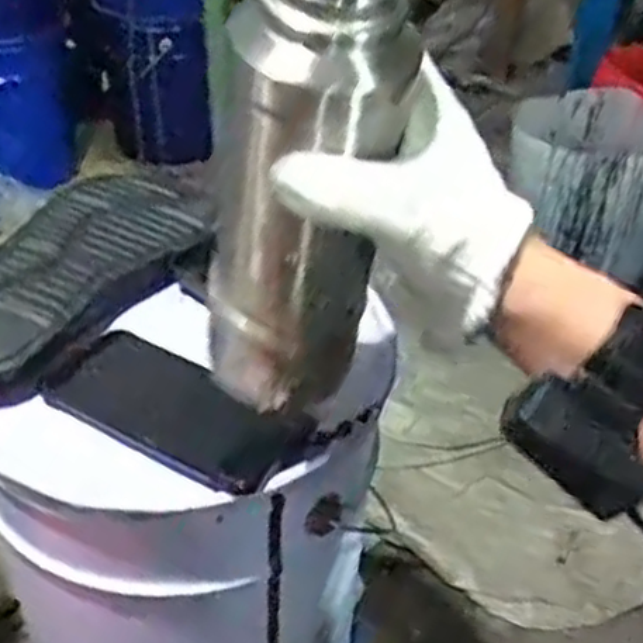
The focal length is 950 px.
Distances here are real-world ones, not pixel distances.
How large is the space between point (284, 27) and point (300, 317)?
150 millimetres

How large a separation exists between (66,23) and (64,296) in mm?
1575

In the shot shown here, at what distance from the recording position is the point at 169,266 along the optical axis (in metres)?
0.668

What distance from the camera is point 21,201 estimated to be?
1.980 metres

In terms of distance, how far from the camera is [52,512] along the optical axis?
1.815ft

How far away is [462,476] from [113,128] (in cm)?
127.8

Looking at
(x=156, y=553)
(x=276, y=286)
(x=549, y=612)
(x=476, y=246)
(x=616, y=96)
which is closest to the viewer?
(x=476, y=246)

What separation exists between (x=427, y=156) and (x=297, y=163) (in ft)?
0.207

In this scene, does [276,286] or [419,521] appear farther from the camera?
[419,521]

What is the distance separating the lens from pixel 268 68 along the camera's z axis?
0.377 metres

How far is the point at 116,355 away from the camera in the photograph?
62.3 cm

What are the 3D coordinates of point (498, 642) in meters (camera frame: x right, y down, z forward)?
(0.242, 0.437, 1.280)

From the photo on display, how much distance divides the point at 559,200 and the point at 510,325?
1480mm

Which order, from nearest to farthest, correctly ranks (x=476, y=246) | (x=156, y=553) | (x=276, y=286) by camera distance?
(x=476, y=246)
(x=276, y=286)
(x=156, y=553)

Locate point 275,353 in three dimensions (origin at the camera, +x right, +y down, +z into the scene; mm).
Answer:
(-24, 17, 490)

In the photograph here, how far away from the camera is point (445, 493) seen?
4.681 feet

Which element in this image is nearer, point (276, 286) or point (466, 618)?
point (276, 286)

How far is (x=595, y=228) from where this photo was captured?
1.885 metres

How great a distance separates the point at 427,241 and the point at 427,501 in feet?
3.481

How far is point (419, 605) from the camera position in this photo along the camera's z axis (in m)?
1.307

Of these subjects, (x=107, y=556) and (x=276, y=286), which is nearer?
(x=276, y=286)

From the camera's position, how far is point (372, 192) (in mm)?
396

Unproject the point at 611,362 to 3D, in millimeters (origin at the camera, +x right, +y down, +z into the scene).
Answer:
(129, 18, 418)
